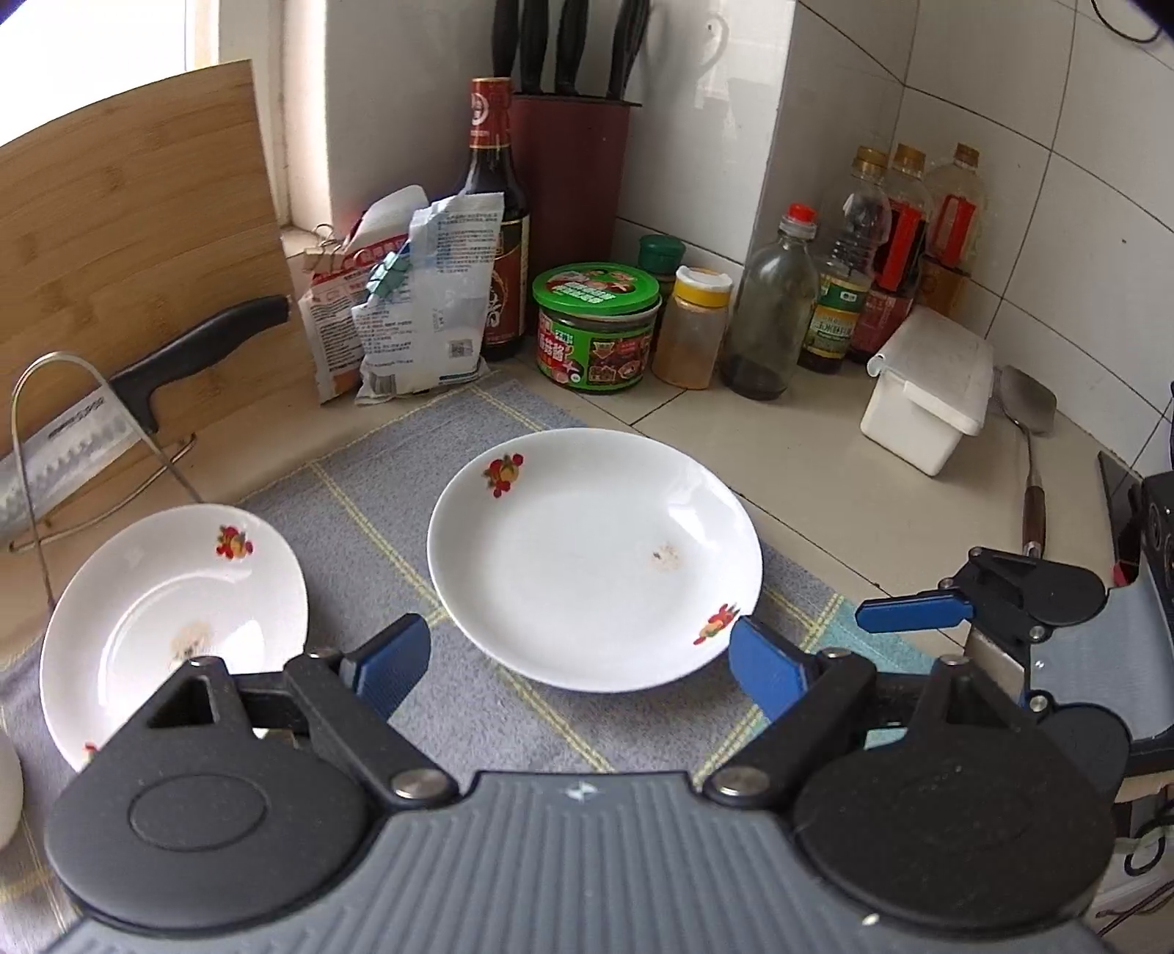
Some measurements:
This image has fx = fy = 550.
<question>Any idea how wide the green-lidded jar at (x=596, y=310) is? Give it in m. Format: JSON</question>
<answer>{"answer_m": 0.093}</answer>
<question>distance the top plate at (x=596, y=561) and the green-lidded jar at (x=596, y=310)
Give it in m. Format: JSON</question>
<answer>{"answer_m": 0.191}</answer>
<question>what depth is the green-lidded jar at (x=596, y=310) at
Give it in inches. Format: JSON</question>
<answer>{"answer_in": 15.5}</answer>
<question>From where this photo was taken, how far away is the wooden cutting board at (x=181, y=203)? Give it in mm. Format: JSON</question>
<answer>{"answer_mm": 246}</answer>
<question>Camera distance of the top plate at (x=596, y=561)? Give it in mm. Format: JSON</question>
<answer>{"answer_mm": 321}</answer>
